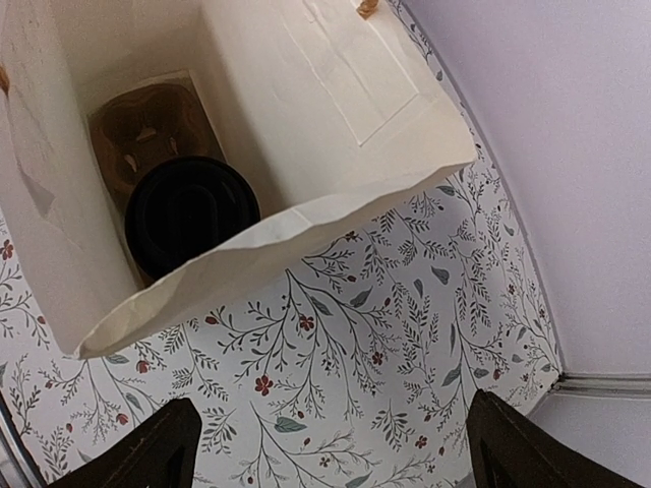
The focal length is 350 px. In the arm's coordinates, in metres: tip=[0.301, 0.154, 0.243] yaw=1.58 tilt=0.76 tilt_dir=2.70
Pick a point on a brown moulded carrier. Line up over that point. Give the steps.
Brown moulded carrier: at (152, 118)
Where the gripper would land: (235, 352)
Gap right in the picture: about -0.097 m
Gap up in the picture: about 0.216 m
Picture right, in the arm's axes = (cos(yaw), sin(yaw)) = (cos(1.58), sin(1.58)) = (-0.009, 1.000)
Picture up, in the arm's axes = (-sin(yaw), cos(yaw)) = (-1.000, -0.009)
Move = gap right * picture right + gap up * picture up = -0.097 * (-0.009, 1.000) + 0.216 * (-1.000, -0.009) = (-0.215, -0.099) m
New position = tip + move = (0.301, 0.154) + (-0.215, -0.099) = (0.086, 0.055) m
Distance to move = sqrt((-0.215)^2 + (-0.099)^2) = 0.237 m
Lined up to begin with (within 0.02 m)? 0.237 >= 0.02, so no
